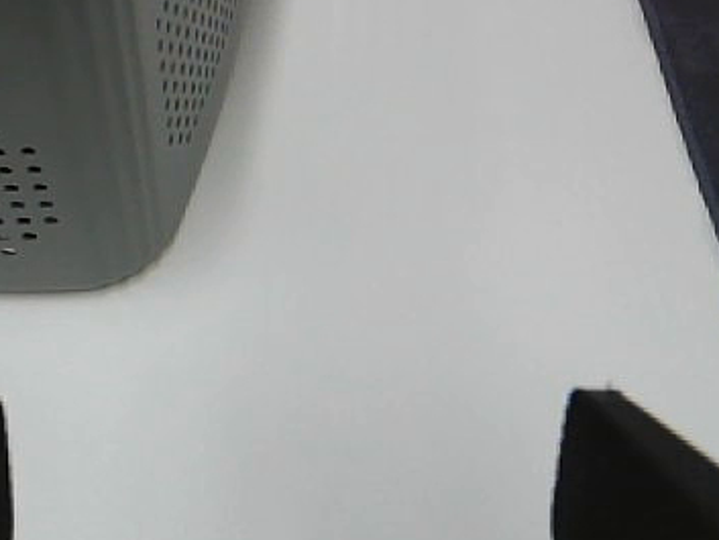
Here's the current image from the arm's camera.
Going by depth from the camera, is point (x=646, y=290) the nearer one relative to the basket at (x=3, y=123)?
no
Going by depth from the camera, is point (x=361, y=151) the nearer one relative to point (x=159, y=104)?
no
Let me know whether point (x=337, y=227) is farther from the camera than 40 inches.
no
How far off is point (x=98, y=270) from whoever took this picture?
About 16.1 inches.
